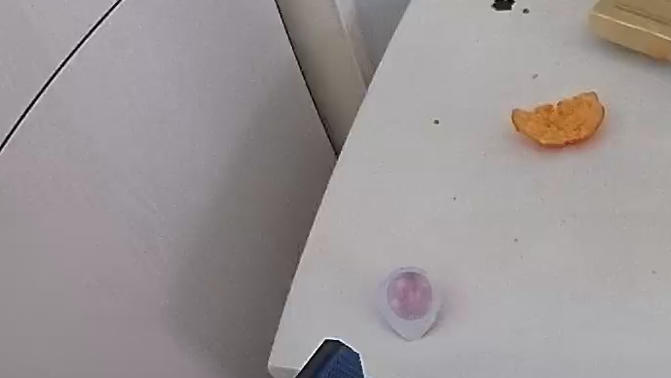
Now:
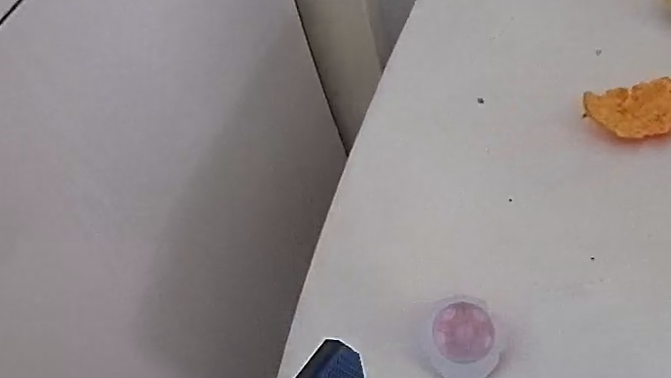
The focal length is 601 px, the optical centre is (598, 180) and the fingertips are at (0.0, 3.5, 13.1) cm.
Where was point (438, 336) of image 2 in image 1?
[392, 300]
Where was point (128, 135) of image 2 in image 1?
[158, 163]
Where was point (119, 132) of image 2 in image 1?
[151, 160]
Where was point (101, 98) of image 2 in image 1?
[136, 133]
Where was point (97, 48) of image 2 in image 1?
[132, 92]
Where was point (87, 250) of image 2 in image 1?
[127, 253]
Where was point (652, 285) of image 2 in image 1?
[562, 259]
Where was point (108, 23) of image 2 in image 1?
[139, 73]
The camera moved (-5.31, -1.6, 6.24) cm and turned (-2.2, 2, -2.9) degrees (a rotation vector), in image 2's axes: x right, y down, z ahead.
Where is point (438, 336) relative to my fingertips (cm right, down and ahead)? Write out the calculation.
Same point in image 1: (392, 300)
Lens distortion: too large to triangulate
Depth by eye ≈ 21.4 cm
Right of the camera ≈ -6.0 cm
Down from the camera ≈ 5.8 cm
From the fingertips = (right, down, depth) - fingertips = (-6.0, 5.8, 21.4) - (0.0, 3.5, 13.1) = (-6.0, 2.3, 8.3) cm
Is that point where the fingertips would close? no
